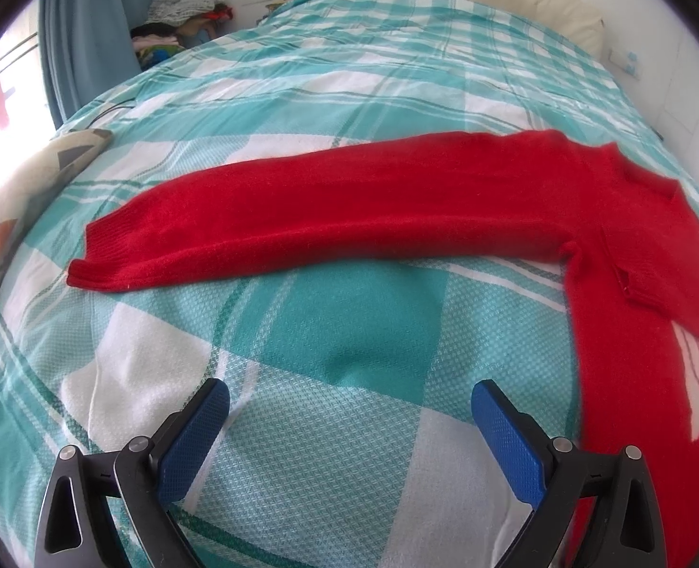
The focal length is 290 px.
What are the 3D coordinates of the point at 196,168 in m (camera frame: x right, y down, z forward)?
(-0.120, -0.093, 0.197)

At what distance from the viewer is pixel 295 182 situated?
0.167 m

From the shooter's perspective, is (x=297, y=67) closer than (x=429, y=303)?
No

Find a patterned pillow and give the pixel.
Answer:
(14, 190)

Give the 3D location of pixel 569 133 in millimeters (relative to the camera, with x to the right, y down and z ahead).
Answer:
(266, -187, 247)

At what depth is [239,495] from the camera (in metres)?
0.079

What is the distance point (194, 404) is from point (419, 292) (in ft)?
0.331

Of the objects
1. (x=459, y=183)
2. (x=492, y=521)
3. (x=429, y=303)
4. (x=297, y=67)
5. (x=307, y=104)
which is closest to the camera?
(x=492, y=521)

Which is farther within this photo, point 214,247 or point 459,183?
point 459,183

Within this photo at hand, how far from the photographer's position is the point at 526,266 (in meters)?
0.143

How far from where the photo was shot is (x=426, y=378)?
0.345 feet

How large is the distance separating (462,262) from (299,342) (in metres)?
0.088

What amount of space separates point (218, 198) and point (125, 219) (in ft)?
0.264

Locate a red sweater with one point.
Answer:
[628,276]

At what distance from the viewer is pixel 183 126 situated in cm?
25.3

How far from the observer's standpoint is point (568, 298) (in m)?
0.129

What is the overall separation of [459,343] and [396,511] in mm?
70

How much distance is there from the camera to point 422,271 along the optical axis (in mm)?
136

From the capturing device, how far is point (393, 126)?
21.4 cm

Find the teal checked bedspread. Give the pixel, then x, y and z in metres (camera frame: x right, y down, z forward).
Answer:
(342,325), at (-0.003, 0.017, 0.118)
